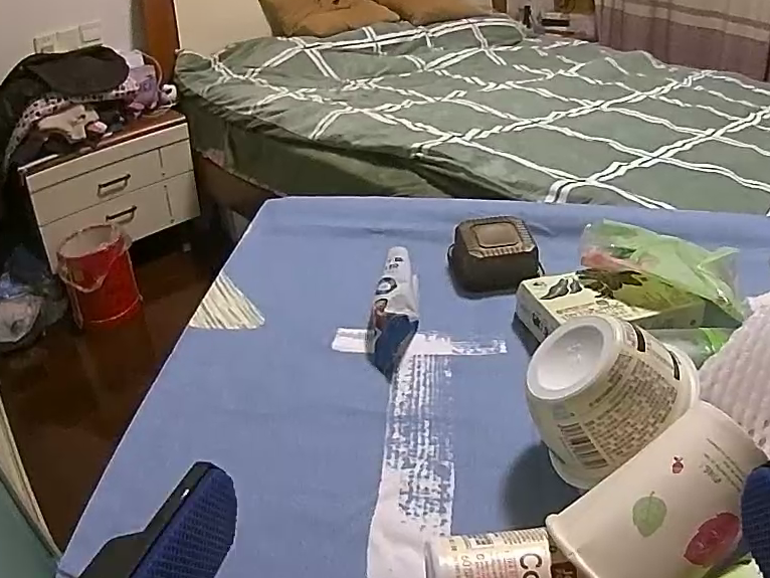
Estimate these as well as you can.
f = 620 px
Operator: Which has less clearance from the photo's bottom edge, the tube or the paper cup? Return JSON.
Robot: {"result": "the paper cup"}
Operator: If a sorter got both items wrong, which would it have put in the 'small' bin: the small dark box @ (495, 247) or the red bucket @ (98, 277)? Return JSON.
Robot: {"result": "the red bucket"}
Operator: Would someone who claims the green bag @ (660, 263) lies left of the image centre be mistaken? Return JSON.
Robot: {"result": "yes"}
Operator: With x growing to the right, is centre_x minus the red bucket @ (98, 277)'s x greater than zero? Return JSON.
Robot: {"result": "yes"}
